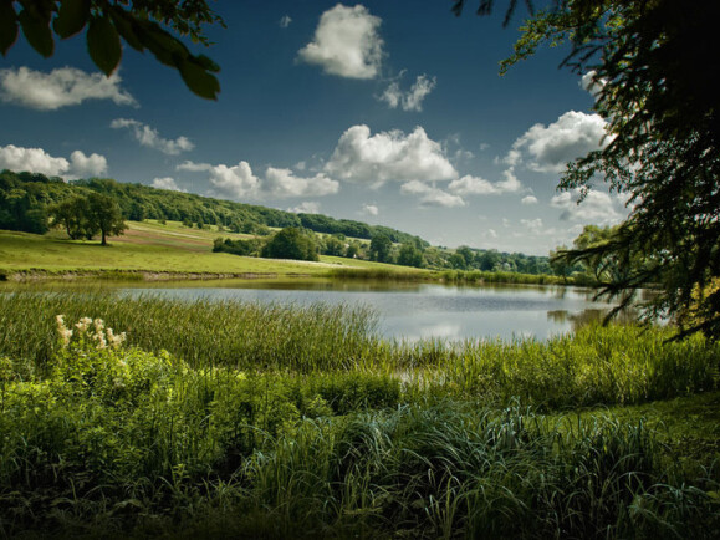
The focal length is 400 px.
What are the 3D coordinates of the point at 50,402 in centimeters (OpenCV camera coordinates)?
(-351, 150, 444)

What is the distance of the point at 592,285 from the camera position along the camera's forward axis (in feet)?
17.0

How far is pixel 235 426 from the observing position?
459 cm

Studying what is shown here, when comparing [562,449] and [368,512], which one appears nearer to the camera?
[368,512]

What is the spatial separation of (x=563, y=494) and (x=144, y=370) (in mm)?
5463

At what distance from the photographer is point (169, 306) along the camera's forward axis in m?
14.5

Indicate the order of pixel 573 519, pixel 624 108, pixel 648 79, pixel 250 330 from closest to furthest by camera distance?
pixel 573 519 → pixel 648 79 → pixel 624 108 → pixel 250 330

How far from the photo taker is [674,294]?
473cm

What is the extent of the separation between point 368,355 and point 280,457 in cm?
820

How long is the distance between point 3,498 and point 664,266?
6840 millimetres

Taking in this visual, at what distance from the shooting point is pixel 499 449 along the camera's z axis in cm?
388

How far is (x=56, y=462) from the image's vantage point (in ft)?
12.7

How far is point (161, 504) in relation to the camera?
367 cm

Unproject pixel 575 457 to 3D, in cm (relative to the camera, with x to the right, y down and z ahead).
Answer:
(197, 172, 366)

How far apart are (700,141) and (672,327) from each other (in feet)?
35.0

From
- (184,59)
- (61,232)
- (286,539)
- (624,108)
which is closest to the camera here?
(184,59)

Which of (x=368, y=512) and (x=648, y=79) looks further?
(x=648, y=79)

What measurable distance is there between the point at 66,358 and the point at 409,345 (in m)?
10.0

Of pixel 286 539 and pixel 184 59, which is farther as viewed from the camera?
pixel 286 539

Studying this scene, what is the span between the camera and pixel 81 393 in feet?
16.5

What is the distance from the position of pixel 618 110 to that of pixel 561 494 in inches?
210

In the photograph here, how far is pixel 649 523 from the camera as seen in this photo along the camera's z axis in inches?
114

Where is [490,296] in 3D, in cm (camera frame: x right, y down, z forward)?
(1393, 288, 4262)
